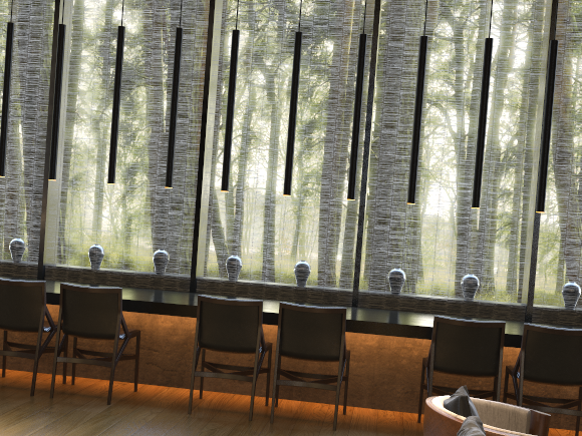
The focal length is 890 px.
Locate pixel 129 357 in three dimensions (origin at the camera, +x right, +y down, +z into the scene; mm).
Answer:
(-1211, 1049, 6585)

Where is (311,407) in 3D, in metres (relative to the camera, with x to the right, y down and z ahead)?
(0.15, 1.42, 6.64)

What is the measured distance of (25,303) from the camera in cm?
631

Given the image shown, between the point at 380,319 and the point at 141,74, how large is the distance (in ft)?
11.1

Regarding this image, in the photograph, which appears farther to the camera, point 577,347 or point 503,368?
point 503,368

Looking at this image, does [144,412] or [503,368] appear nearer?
[144,412]

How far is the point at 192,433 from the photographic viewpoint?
18.1 ft

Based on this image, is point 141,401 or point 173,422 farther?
point 141,401

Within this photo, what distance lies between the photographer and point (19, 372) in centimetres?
704

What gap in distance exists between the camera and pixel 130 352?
23.0 ft

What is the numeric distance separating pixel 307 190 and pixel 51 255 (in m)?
13.1

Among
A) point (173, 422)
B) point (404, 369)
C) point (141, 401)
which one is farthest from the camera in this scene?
point (404, 369)

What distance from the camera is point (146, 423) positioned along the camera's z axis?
5.69 meters

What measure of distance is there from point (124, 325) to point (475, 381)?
8.64 feet

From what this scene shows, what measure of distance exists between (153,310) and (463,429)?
3732mm

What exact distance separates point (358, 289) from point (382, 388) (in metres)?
1.40

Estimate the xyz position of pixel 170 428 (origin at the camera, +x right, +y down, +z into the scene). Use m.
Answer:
(-0.77, 1.35, 5.61)

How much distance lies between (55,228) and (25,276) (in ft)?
1.83

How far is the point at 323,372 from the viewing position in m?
6.83

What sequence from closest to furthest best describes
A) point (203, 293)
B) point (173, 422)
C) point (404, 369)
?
point (173, 422)
point (404, 369)
point (203, 293)

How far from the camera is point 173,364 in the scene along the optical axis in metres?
6.96

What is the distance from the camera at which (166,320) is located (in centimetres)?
697

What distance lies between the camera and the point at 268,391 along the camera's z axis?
6.54 m
